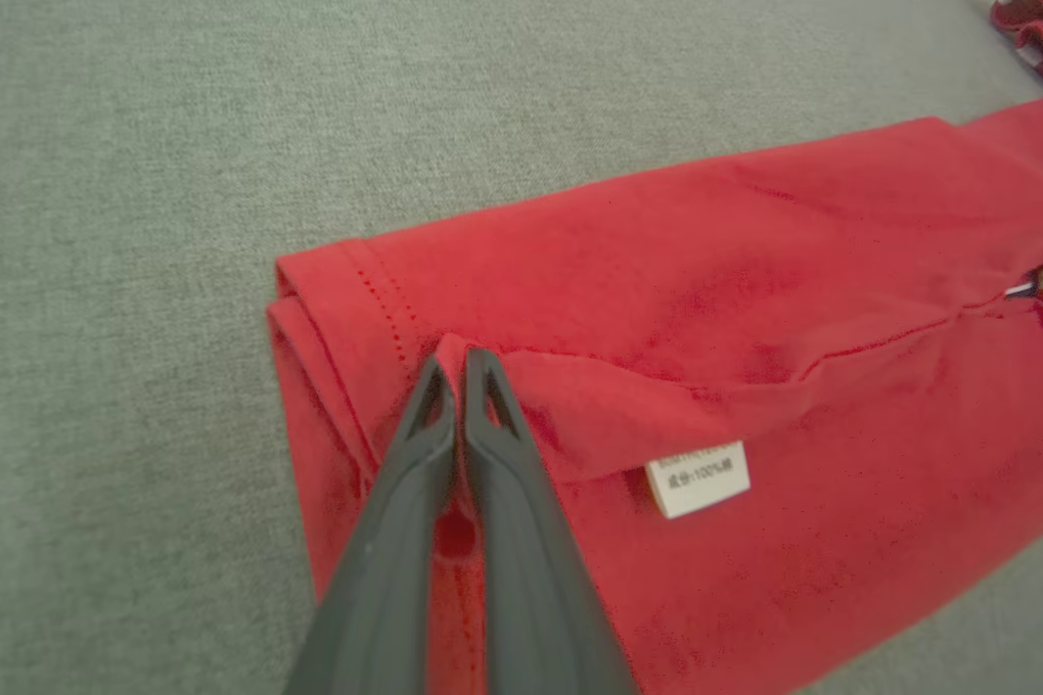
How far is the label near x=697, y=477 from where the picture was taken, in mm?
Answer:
106 mm.
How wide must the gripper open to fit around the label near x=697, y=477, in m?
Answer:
0.012 m.
